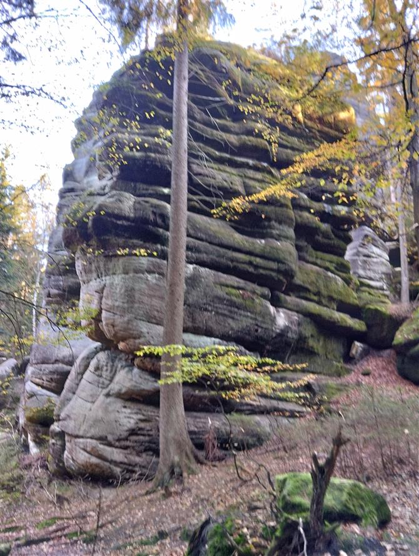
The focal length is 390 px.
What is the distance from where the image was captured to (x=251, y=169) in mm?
13945

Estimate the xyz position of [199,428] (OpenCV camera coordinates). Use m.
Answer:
(-0.26, 3.83, 9.84)

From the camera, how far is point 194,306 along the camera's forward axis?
10859 mm

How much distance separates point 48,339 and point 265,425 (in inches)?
247

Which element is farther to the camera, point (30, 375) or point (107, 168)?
point (30, 375)

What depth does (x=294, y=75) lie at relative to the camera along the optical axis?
7.86 metres

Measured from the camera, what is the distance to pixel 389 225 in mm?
18234

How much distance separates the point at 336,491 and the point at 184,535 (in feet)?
8.54

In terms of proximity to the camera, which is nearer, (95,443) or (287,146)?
(95,443)

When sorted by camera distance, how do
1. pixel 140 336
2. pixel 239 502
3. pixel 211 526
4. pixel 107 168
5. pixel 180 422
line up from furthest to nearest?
pixel 107 168, pixel 140 336, pixel 180 422, pixel 239 502, pixel 211 526

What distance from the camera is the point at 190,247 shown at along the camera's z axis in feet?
37.6

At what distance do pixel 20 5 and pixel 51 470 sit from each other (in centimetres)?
1118

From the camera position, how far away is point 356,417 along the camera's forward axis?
9219 millimetres

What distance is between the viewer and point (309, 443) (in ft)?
27.3

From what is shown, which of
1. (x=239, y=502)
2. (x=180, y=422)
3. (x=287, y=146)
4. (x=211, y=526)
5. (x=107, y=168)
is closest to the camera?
(x=211, y=526)

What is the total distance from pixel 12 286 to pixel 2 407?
29.5ft

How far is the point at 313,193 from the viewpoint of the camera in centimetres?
1530

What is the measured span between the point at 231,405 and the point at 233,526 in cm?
579

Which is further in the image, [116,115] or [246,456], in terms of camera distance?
[116,115]

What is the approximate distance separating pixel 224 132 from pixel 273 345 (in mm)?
7789

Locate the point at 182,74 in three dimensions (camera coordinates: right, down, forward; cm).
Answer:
(-70, -537, 1023)

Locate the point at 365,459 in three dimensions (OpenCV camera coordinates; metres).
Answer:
(2.56, 2.99, 6.37)

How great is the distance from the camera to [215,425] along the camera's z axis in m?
9.84
